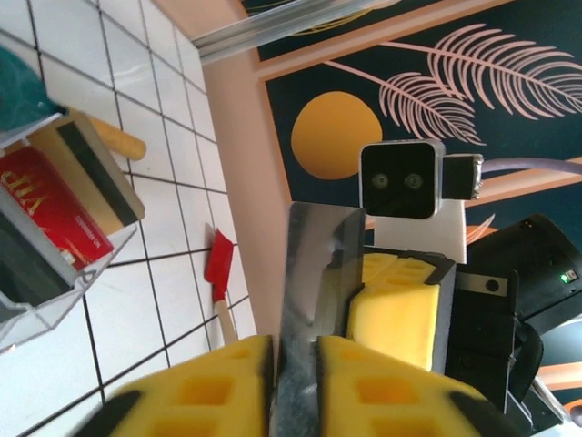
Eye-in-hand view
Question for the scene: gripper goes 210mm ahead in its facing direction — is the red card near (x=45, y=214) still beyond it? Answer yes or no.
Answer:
no
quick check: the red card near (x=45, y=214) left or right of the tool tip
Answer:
left
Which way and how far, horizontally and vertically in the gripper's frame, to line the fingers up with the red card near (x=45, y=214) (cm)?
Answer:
Shift 16.1cm left and 2.7cm down.
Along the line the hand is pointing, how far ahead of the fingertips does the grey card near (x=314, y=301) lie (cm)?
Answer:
Estimated 0.9cm.
